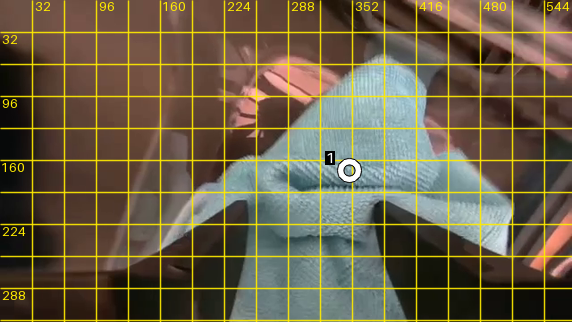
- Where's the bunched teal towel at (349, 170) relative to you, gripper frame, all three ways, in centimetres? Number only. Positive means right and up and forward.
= (1.2, 1.6, 0.4)
